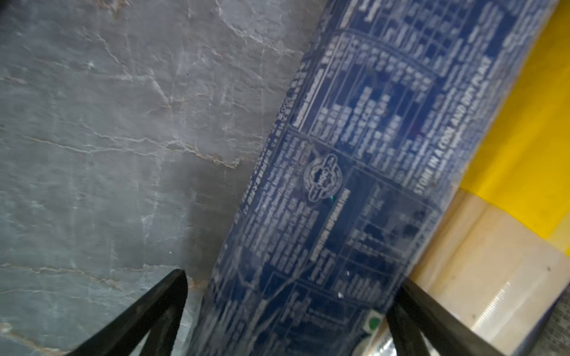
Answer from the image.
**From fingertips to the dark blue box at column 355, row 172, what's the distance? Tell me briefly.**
About 6cm from the dark blue box at column 355, row 172.

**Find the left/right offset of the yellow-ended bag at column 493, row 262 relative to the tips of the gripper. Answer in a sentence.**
That's 9cm right.

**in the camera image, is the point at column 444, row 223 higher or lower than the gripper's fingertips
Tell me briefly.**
In the camera image, the point at column 444, row 223 appears higher than the gripper's fingertips.

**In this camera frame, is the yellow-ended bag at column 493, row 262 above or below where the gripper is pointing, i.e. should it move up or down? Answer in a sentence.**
Move the hand up.

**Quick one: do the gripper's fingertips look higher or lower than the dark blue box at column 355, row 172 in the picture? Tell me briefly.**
In the picture, the gripper's fingertips appear lower than the dark blue box at column 355, row 172.

